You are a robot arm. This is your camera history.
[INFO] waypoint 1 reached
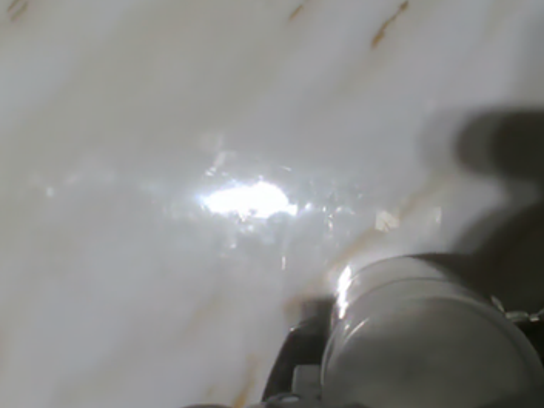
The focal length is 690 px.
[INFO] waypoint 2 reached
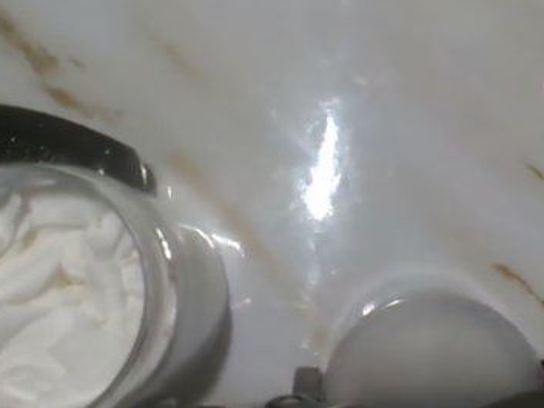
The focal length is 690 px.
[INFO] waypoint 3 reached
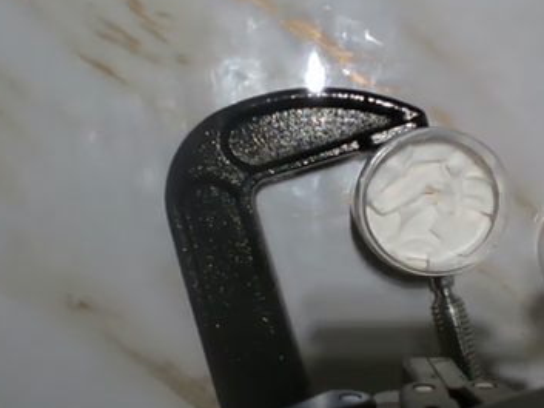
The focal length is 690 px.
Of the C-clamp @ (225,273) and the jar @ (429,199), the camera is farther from the C-clamp.
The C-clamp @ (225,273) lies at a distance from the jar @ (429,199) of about 11.2 centimeters.
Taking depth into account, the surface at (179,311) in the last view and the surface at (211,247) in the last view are 4.1 centimeters apart.
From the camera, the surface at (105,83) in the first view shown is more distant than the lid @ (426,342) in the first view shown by 10.6 centimeters.
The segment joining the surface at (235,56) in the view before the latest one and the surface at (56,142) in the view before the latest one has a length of 6.4 centimeters.
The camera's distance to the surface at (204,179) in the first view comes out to 28.2 centimeters.
